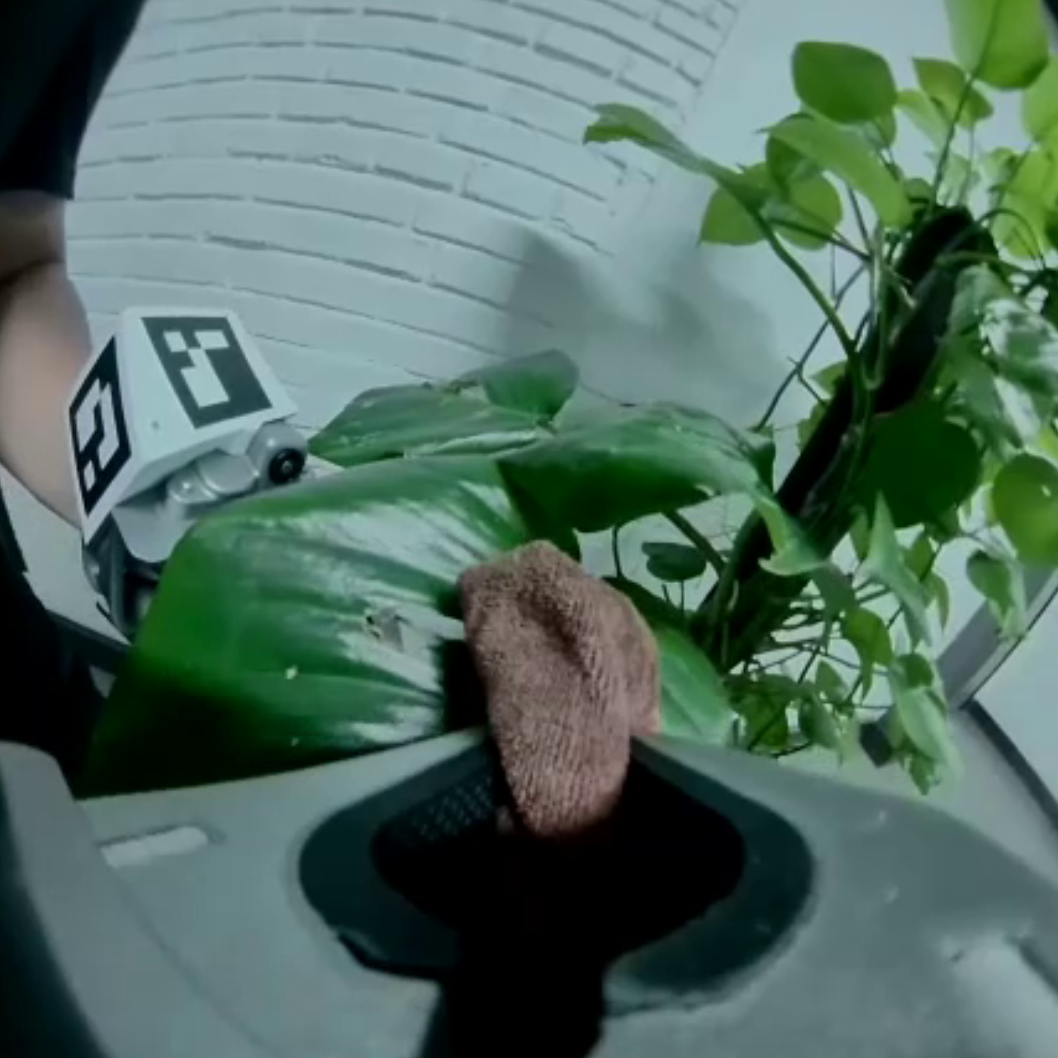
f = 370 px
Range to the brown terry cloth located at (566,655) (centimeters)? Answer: About 9.3 cm from the camera.
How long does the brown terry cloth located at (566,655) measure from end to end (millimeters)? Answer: About 76 mm, I think.
